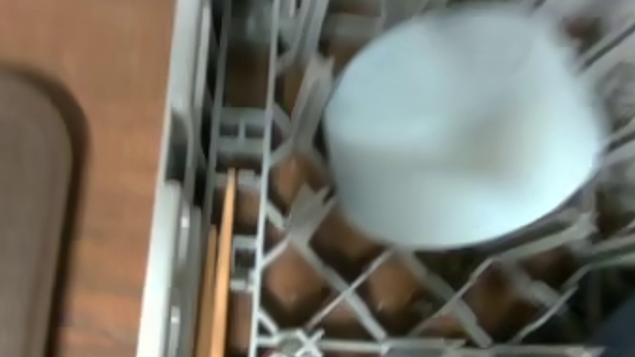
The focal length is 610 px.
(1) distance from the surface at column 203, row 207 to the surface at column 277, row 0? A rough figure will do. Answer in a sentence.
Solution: My estimate is 12 cm.
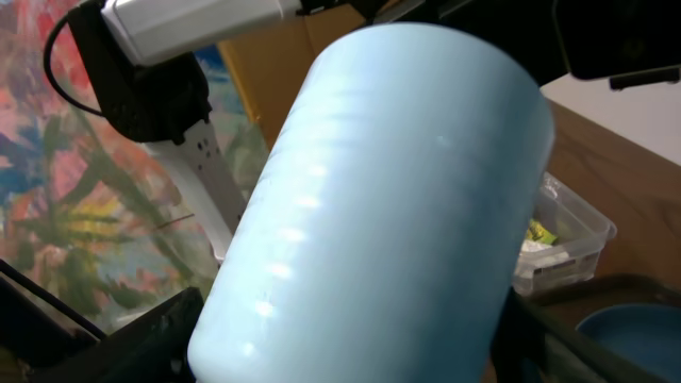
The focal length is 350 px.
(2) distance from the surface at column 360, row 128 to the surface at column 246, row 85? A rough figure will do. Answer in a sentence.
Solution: My estimate is 89 cm.
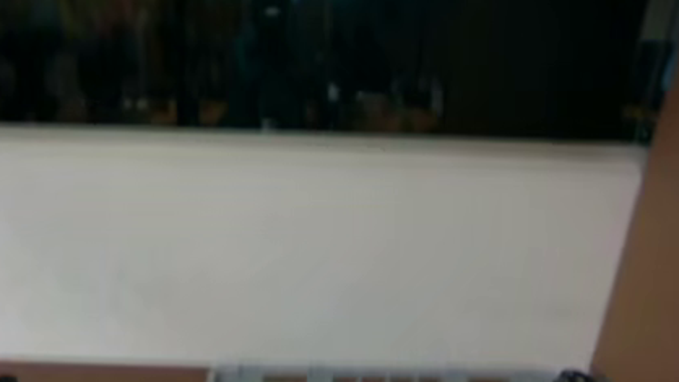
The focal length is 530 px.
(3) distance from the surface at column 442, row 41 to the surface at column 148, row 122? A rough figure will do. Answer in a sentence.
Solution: My estimate is 42 cm.
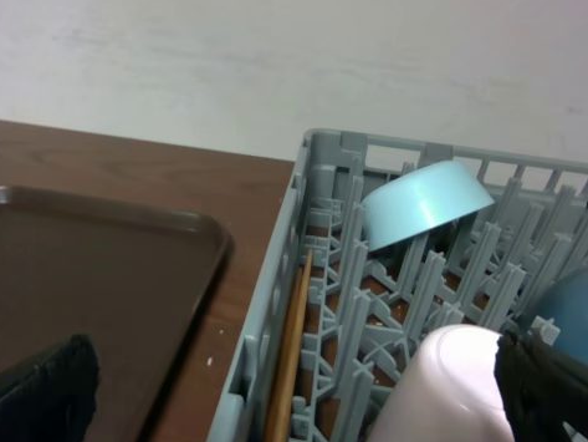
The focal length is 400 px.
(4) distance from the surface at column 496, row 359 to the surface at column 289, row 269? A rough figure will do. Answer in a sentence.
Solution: My estimate is 22 cm.
